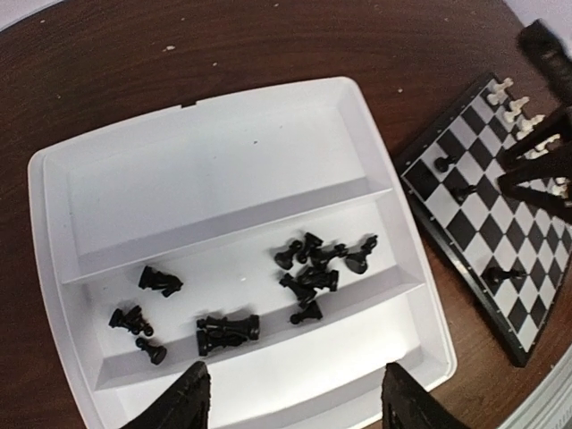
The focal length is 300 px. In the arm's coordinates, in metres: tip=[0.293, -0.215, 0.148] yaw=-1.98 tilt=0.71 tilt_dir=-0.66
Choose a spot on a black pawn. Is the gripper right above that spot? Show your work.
Black pawn: pixel (157, 352)
Where the gripper would land: (262, 342)
Error right in the picture: about -0.078 m
Error up in the picture: about -0.013 m
Picture right, in the arm's axes = (cos(yaw), sin(yaw)) = (cos(-1.98), sin(-1.98)) = (-0.398, -0.917)
Picture up, in the arm's axes = (-sin(yaw), cos(yaw)) = (0.917, -0.398)
Move = error right * picture right + error up * picture up = -0.078 * (-0.398, -0.917) + (-0.013) * (0.917, -0.398) = (0.019, 0.077) m
New position = tip + move = (0.293, -0.215) + (0.019, 0.077) = (0.312, -0.138) m
Length of the move = sqrt(0.019^2 + 0.077^2) = 0.079 m
Lined up (within 0.02 m)? 0.079 >= 0.02, so no
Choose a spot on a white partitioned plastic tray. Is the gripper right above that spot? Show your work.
White partitioned plastic tray: pixel (191, 192)
Where the gripper would land: (262, 342)
Error right in the picture: about -0.060 m
Error up in the picture: about 0.113 m
Picture right, in the arm's axes = (cos(yaw), sin(yaw)) = (cos(-1.98), sin(-1.98)) = (-0.398, -0.917)
Picture up, in the arm's axes = (-sin(yaw), cos(yaw)) = (0.917, -0.398)
Move = error right * picture right + error up * picture up = -0.060 * (-0.398, -0.917) + 0.113 * (0.917, -0.398) = (0.128, 0.010) m
New position = tip + move = (0.293, -0.215) + (0.128, 0.010) = (0.421, -0.205) m
Length of the move = sqrt(0.128^2 + 0.010^2) = 0.128 m
Lined up (within 0.02 m)? 0.128 >= 0.02, so no
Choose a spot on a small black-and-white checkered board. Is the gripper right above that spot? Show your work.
Small black-and-white checkered board: pixel (492, 230)
Where the gripper would land: (262, 342)
Error right in the picture: about 0.233 m
Error up in the picture: about 0.094 m
Picture right, in the arm's axes = (cos(yaw), sin(yaw)) = (cos(-1.98), sin(-1.98)) = (-0.398, -0.917)
Picture up, in the arm's axes = (-sin(yaw), cos(yaw)) = (0.917, -0.398)
Move = error right * picture right + error up * picture up = 0.233 * (-0.398, -0.917) + 0.094 * (0.917, -0.398) = (-0.007, -0.251) m
New position = tip + move = (0.293, -0.215) + (-0.007, -0.251) = (0.286, -0.466) m
Length of the move = sqrt((-0.007)^2 + (-0.251)^2) = 0.251 m
Lined up (within 0.02 m)? 0.251 >= 0.02, so no
